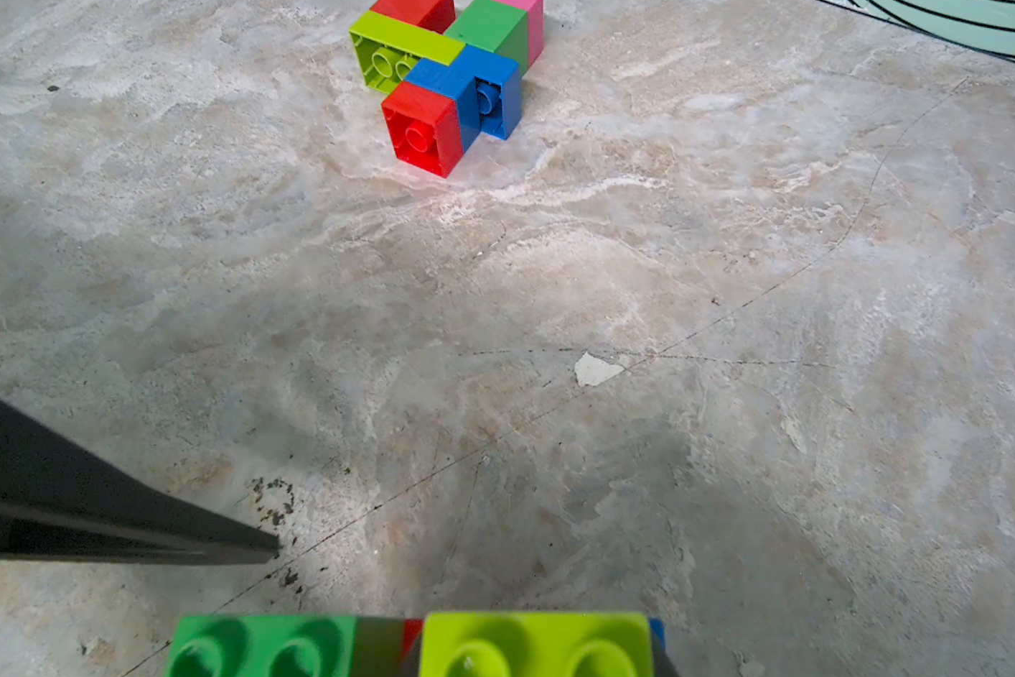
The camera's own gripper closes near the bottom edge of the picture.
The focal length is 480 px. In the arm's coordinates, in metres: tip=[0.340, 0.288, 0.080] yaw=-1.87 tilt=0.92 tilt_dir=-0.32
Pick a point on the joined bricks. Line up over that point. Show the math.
Joined bricks: at (450, 64)
Spot straight below the gripper: (528, 646)
Offset right in the picture ≈ -0.041 m
Offset up in the picture ≈ 0.248 m
Picture right, in the arm's axes = (cos(yaw), sin(yaw)) = (cos(-1.87), sin(-1.87)) = (-0.295, -0.956)
Picture up, in the arm's axes = (-sin(yaw), cos(yaw)) = (0.956, -0.295)
Move = offset right * picture right + offset up * picture up = -0.041 * (-0.295, -0.956) + 0.248 * (0.956, -0.295) = (0.249, -0.034) m
Target = tip + move = (0.340, 0.288) + (0.249, -0.034) = (0.589, 0.254) m
Distance to move = sqrt(0.249^2 + (-0.034)^2) = 0.251 m
Already lined up (within 0.02 m)? 0.251 >= 0.02, so no
